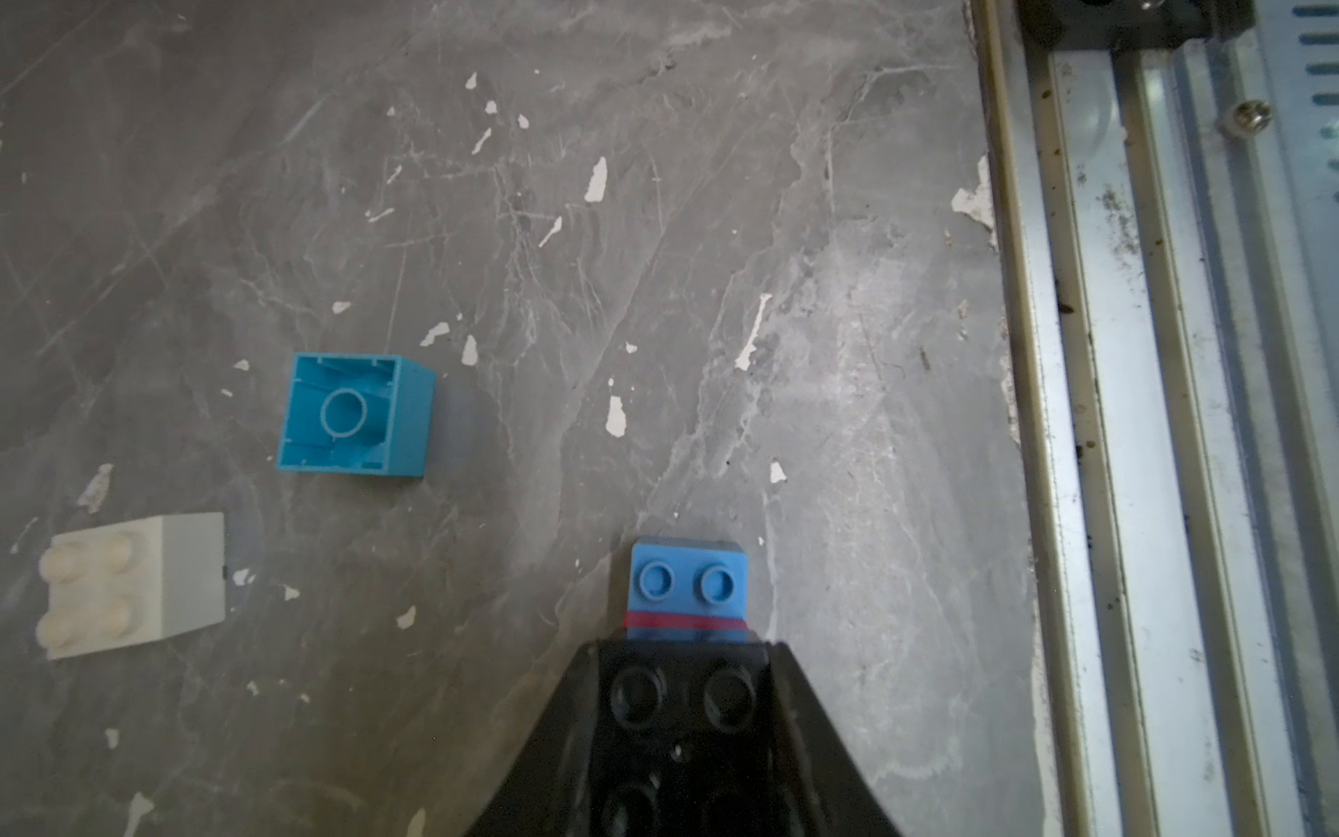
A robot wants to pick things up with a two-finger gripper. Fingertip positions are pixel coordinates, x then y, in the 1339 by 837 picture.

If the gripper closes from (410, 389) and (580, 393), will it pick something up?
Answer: No

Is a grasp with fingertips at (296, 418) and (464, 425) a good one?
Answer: Yes

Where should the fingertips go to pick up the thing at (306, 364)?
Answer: [[378, 557], [390, 299]]

